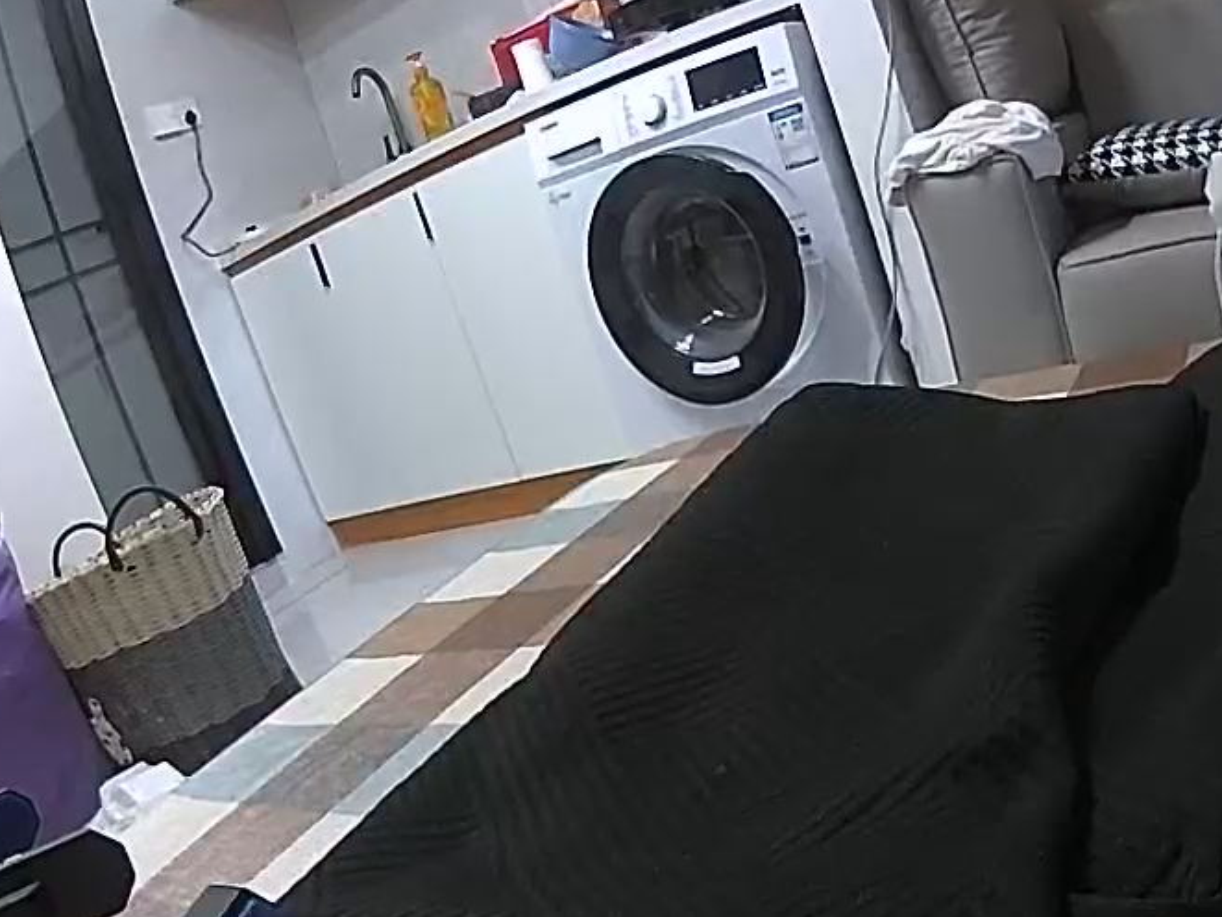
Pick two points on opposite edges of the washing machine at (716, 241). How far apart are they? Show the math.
True size ≈ 67.8 cm
Edge pixels: (577, 288), (860, 194)
Size in pixels = √((860 - 577)² + (288 - 194)²) = 298 px
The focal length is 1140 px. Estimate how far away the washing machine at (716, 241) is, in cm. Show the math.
Distance = focal length × true size / size in pixels = 1140 × 67.8 / 298 = 259.4 cm
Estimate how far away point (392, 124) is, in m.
3.06
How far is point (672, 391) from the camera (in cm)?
251.9
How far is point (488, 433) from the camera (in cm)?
292.0
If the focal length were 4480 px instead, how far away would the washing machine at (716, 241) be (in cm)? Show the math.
Distance = focal length × true size / size in pixels = 4480 × 67.8 / 298 = 1019.3 cm
